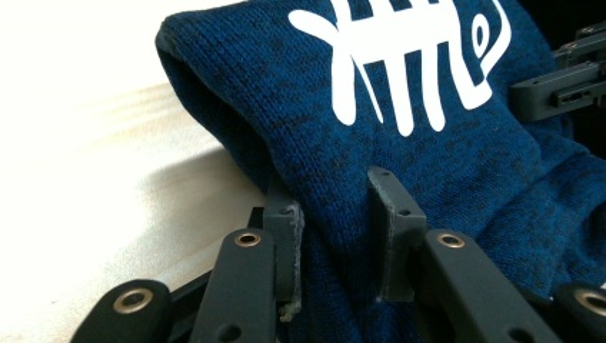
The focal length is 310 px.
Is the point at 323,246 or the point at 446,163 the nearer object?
the point at 323,246

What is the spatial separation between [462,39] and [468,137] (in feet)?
0.147

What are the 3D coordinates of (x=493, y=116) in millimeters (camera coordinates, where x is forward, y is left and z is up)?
(147, -91, 26)

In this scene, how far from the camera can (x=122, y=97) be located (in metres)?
0.135

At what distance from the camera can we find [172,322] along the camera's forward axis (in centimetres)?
6.1

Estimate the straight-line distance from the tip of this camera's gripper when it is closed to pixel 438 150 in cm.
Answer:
4.7

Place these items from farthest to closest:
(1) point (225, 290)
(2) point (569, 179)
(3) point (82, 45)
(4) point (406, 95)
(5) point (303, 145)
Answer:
(2) point (569, 179) > (3) point (82, 45) > (4) point (406, 95) > (5) point (303, 145) > (1) point (225, 290)

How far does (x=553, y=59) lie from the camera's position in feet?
0.603

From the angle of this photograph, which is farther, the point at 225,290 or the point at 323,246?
the point at 323,246

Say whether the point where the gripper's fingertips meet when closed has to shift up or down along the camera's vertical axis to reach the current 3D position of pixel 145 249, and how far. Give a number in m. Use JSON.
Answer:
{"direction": "down", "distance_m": 0.020}

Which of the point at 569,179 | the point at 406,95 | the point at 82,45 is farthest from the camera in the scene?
the point at 569,179

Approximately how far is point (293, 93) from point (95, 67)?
0.364 feet

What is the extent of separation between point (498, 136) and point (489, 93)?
0.022 meters

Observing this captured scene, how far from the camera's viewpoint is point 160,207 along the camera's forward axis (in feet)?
0.393

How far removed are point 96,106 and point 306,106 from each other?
3.97 inches

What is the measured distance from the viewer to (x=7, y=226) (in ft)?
0.323

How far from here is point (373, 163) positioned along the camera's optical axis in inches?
3.87

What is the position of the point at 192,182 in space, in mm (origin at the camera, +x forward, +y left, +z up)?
(130, 46, -4)

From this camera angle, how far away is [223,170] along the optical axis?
0.138m

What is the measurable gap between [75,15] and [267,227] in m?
0.151

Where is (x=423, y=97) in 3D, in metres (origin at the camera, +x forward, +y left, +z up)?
(0.121, -0.047, 0.029)

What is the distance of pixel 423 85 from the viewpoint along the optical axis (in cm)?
12.0

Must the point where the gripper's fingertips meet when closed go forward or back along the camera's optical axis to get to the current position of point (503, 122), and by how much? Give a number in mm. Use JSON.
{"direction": "forward", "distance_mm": 36}

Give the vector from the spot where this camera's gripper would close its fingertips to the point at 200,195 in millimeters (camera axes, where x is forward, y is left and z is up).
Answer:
(15, 52, -2)

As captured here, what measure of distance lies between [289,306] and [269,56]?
0.064m

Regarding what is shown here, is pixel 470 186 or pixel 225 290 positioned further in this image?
pixel 470 186

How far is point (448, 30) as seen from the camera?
12.9 cm
